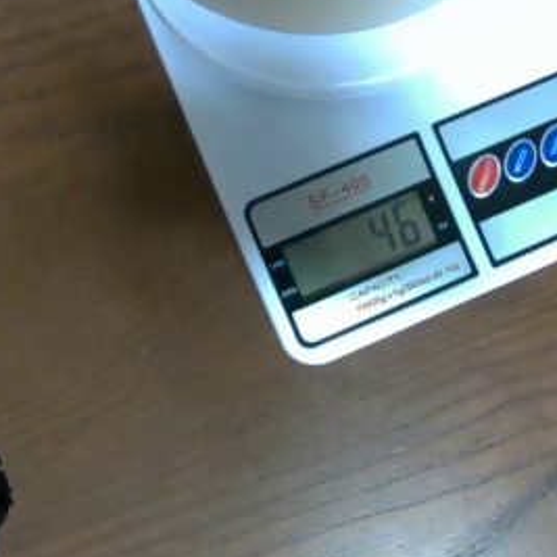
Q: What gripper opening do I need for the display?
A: Approx. 0.019m
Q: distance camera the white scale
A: Approx. 0.243m
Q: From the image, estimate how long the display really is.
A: Approx. 0.051m
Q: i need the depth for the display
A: Approx. 0.241m
